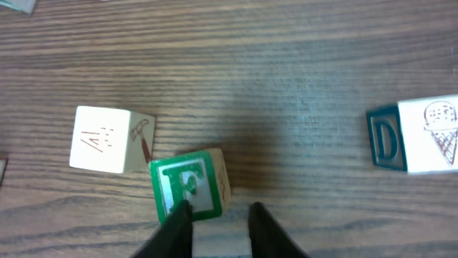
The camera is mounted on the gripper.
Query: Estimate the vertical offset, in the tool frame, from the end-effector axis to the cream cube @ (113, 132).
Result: up: 0.023 metres
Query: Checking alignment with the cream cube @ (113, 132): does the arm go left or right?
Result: left
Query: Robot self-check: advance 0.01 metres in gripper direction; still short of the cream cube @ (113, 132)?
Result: yes
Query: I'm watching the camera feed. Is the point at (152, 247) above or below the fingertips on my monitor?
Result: below
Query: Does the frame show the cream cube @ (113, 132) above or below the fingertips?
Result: above
